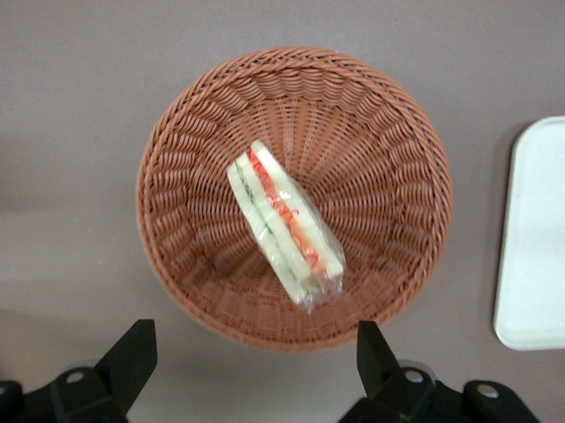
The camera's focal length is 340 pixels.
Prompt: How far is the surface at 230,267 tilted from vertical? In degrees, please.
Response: 84

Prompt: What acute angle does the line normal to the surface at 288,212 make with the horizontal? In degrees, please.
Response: 50

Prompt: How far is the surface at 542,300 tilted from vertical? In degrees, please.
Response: 90

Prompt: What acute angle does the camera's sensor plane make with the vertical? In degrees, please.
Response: 75

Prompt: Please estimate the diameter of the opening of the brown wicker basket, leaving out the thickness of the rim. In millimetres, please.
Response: 273

